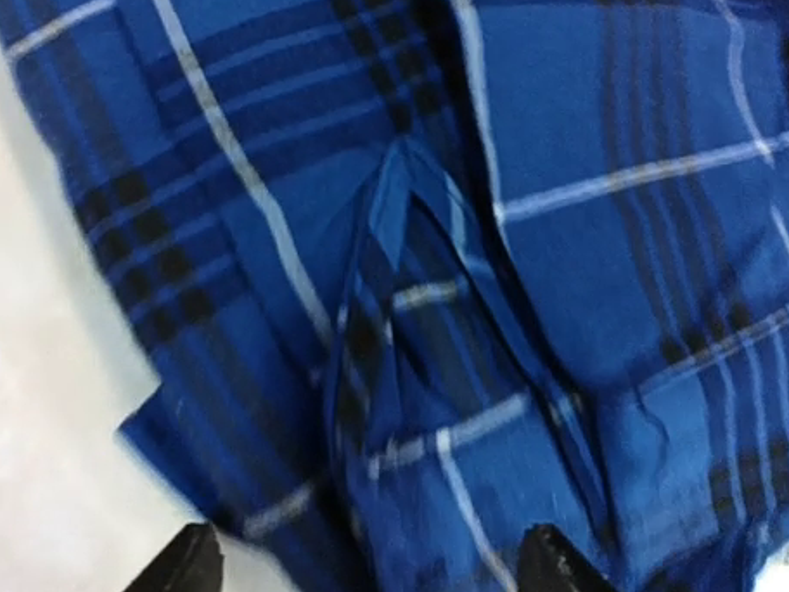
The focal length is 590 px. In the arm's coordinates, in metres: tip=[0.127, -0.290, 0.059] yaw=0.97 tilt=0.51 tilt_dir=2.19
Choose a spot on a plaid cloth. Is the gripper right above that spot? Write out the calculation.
Plaid cloth: pixel (350, 127)
Spot straight below the gripper: (352, 516)
Error right in the image ~ 0.001 m
Error up in the image ~ 0.082 m
Image right, in the arm's axes = (cos(yaw), sin(yaw)) = (cos(0.97), sin(0.97)) = (0.565, 0.825)
Image up, in the arm's axes = (-sin(yaw), cos(yaw)) = (-0.825, 0.565)
Move = error right * image right + error up * image up = 0.001 * (0.565, 0.825) + 0.082 * (-0.825, 0.565) = (-0.067, 0.047) m
New position = tip + move = (0.127, -0.290) + (-0.067, 0.047) = (0.060, -0.243) m
Length of the move = sqrt((-0.067)**2 + 0.047**2) = 0.082 m
Lined up (within 0.02 m)? 0.082 >= 0.02, so no
